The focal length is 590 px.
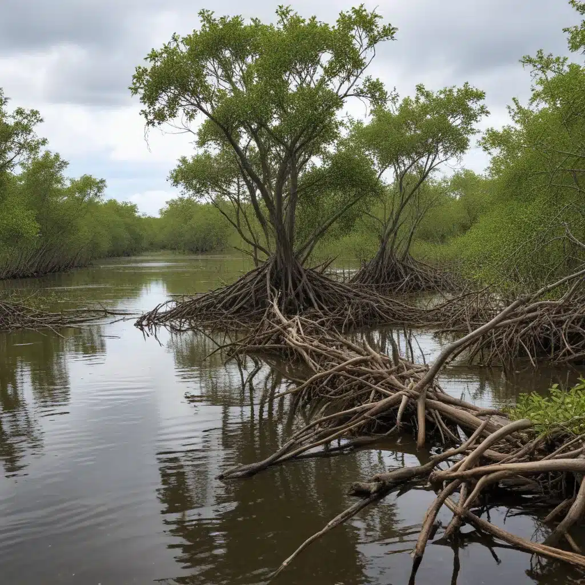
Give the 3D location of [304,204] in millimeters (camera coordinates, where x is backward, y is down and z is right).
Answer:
(-17812, -2686, 356)

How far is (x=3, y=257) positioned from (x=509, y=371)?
3344 centimetres

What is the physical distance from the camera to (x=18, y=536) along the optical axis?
3.85 m

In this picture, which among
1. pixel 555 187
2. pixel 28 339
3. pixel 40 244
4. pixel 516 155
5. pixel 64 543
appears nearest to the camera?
pixel 64 543

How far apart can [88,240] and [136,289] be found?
2436 cm

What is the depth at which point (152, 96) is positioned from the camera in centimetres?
1320

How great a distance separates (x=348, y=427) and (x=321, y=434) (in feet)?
1.81

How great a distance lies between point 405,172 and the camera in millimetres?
21844

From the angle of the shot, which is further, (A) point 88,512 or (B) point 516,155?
(B) point 516,155

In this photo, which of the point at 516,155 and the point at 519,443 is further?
the point at 516,155

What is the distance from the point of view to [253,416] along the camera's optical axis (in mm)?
6754

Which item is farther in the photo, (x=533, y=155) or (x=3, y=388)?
(x=533, y=155)

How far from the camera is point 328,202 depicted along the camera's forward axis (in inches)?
728

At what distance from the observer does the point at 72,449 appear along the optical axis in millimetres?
5637

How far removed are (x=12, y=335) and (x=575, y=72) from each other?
1353cm

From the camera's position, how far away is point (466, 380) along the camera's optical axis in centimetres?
828

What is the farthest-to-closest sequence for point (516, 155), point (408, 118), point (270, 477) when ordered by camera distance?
point (408, 118)
point (516, 155)
point (270, 477)

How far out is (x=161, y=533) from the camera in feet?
12.7

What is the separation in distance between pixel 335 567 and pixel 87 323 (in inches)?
527

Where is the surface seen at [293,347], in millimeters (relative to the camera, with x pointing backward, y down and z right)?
(-8031, 749, 12)

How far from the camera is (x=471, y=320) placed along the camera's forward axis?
37.1 ft

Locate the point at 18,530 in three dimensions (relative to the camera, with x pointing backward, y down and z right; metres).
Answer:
(-3.93, 1.60, -1.84)

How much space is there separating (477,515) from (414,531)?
44 centimetres
